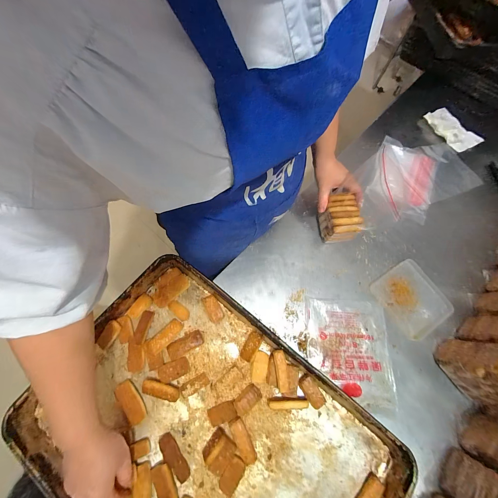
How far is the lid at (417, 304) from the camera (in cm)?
53.2
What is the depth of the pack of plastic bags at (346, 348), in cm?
48.5
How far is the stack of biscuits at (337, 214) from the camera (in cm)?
55.3
